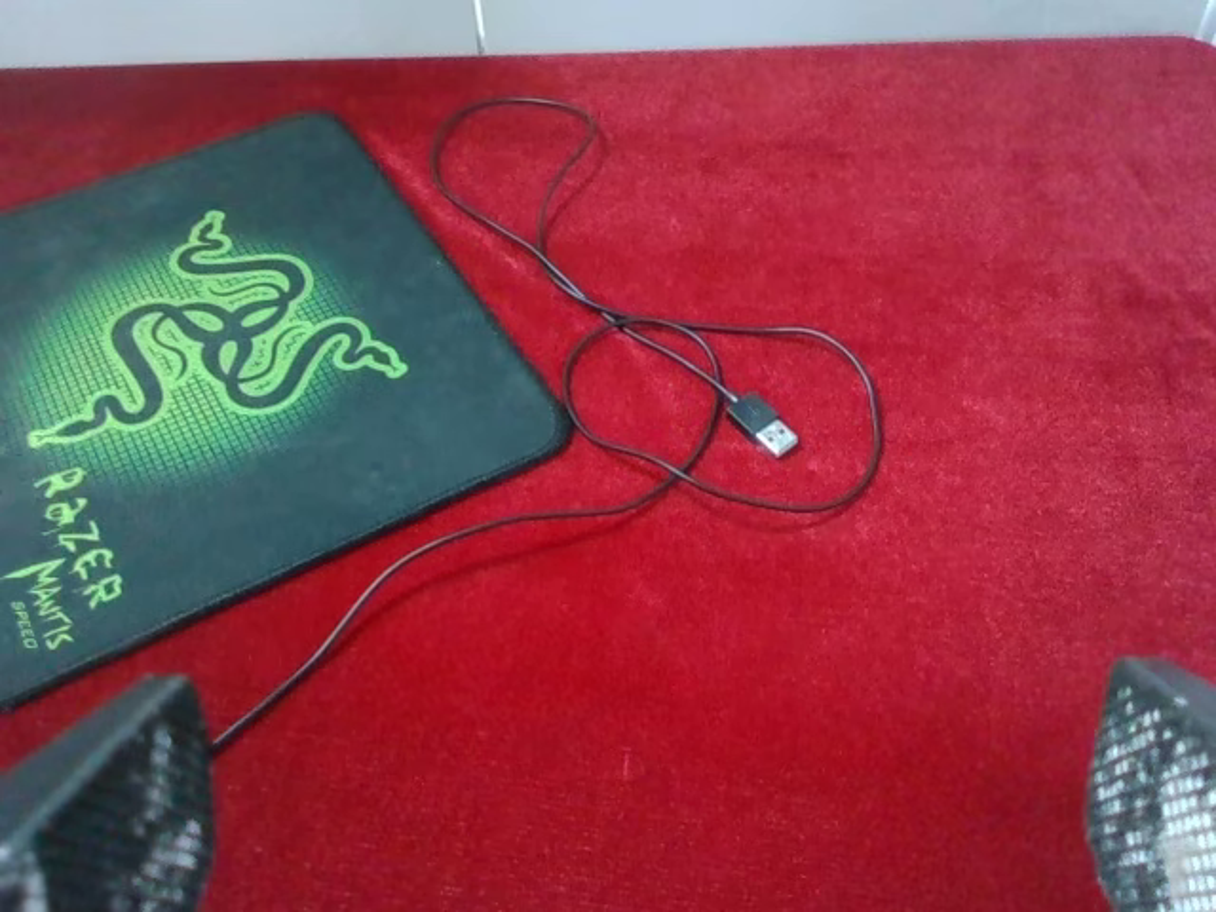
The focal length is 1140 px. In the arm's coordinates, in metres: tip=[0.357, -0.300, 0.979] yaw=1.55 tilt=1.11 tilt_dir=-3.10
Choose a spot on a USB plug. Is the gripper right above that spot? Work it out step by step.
USB plug: pixel (768, 428)
Going straight down, the gripper lands: below the picture
Offset right in the picture ≈ 0.035 m
Offset up in the picture ≈ 0.256 m
Picture right, in the arm's axes = (cos(yaw), sin(yaw)) = (cos(1.55), sin(1.55)) = (0.021, 1.000)
Picture up, in the arm's axes = (-sin(yaw), cos(yaw)) = (-1.000, 0.021)
Move = offset right * picture right + offset up * picture up = 0.035 * (0.021, 1.000) + 0.256 * (-1.000, 0.021) = (-0.255, 0.040) m
New position = tip + move = (0.357, -0.300) + (-0.255, 0.040) = (0.102, -0.260) m
Distance to move = sqrt((-0.255)^2 + 0.040^2) = 0.258 m
Lined up (within 0.02 m)? 0.258 >= 0.02, so no
